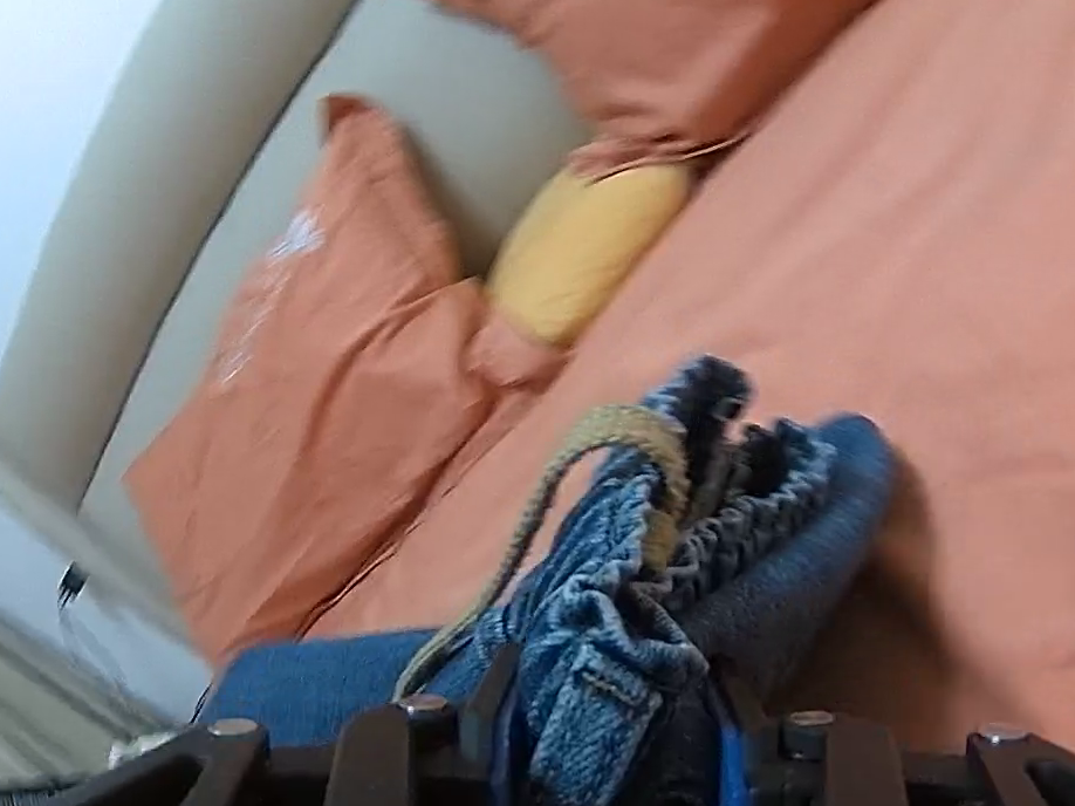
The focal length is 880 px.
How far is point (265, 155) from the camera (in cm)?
97.9
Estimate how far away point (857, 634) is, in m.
0.258
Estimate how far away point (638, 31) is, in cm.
65.7
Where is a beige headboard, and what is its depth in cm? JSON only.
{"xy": [287, 4], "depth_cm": 88.2}
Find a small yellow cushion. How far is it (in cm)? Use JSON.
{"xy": [580, 236], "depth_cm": 72.0}
